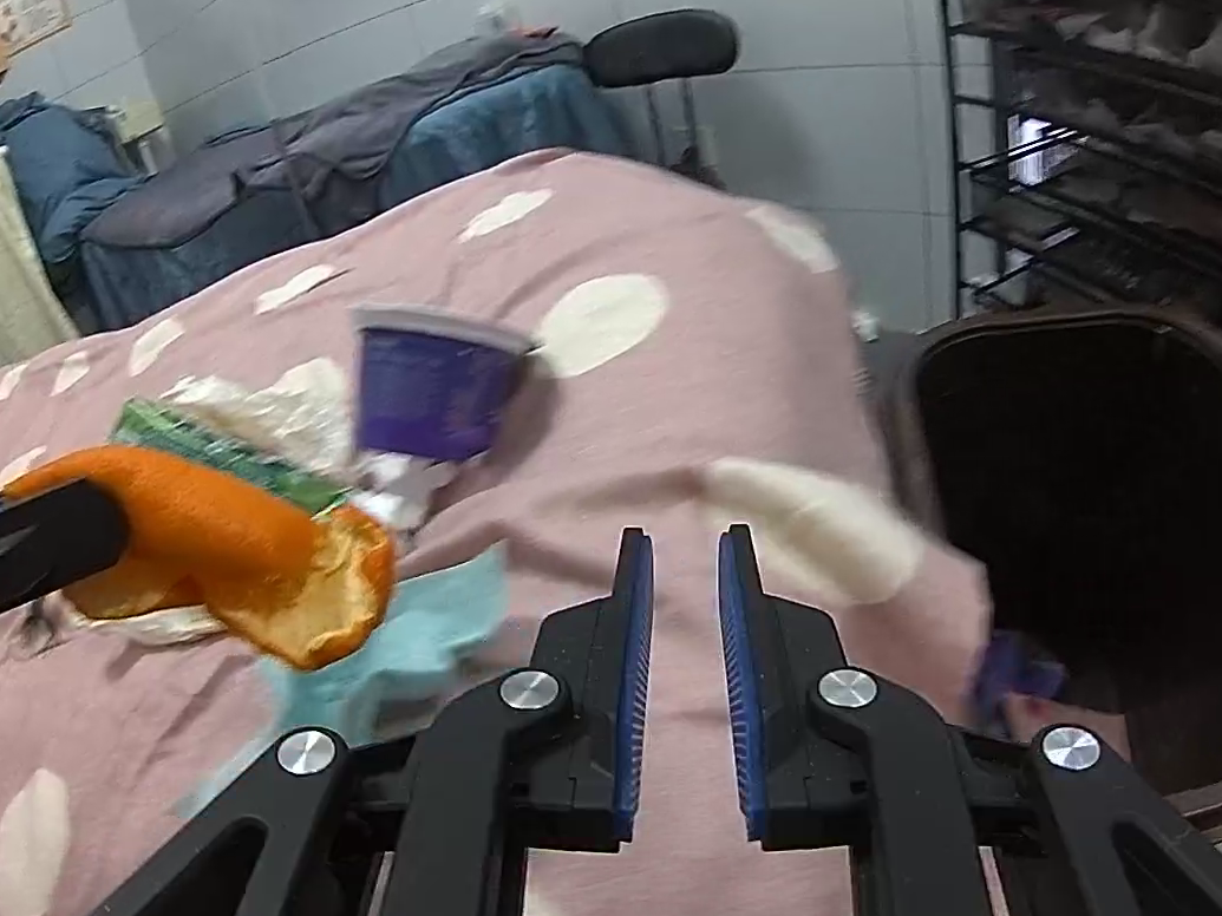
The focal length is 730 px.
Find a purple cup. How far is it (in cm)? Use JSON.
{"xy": [437, 379], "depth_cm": 28.6}
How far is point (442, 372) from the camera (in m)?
0.286
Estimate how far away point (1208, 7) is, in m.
0.389
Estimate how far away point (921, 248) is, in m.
1.376
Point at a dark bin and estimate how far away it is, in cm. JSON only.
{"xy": [1145, 506], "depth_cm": 40.6}
